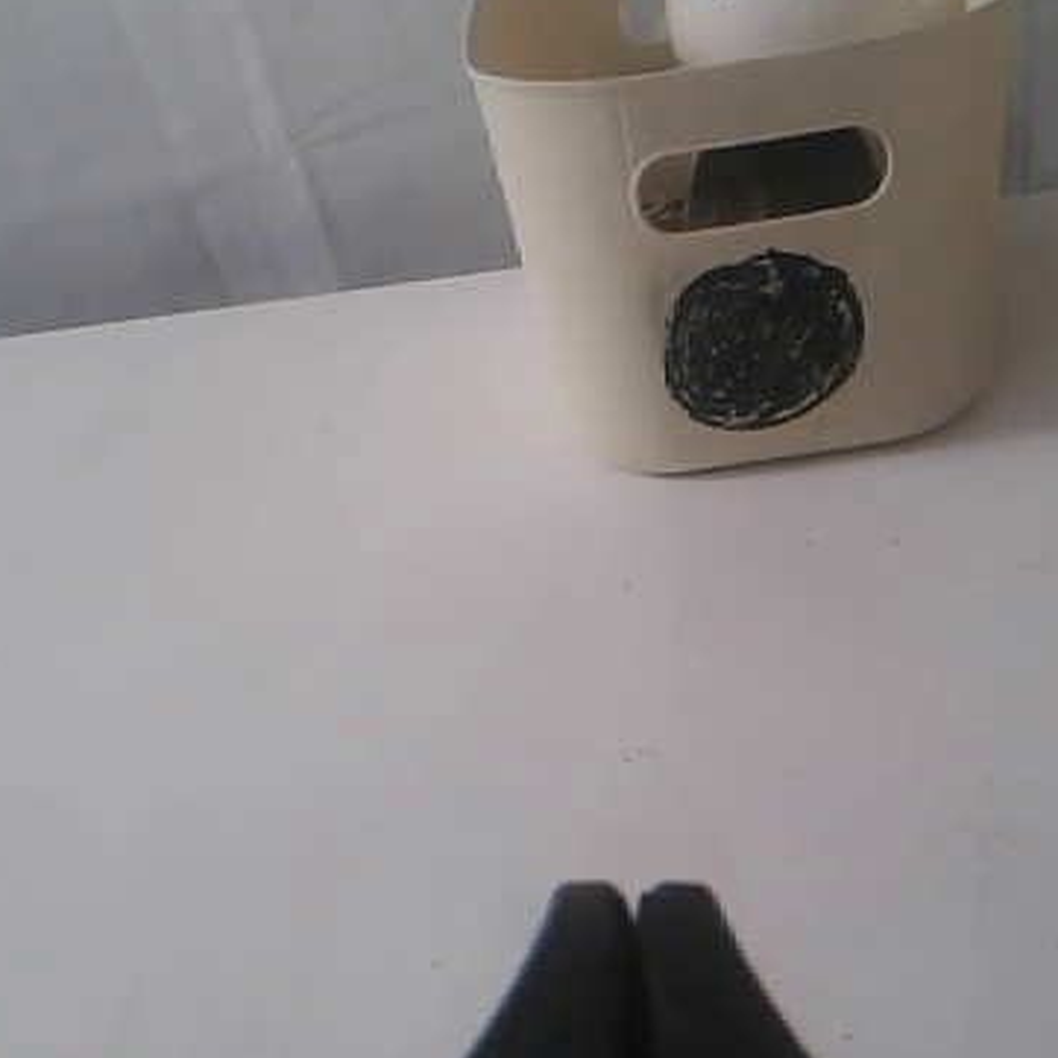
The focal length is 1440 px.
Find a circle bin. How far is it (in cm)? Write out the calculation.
Pixel: (757, 241)
Edges: (514, 218), (997, 218)
Span in the image = 997 - 514 = 483 px
True span ≈ 15.8 cm
Depth = focal length * true span / span in the image = 1440 * 15.8 / 483 = 47.1 cm
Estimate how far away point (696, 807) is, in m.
0.373
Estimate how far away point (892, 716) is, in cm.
39.3
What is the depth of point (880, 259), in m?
0.458
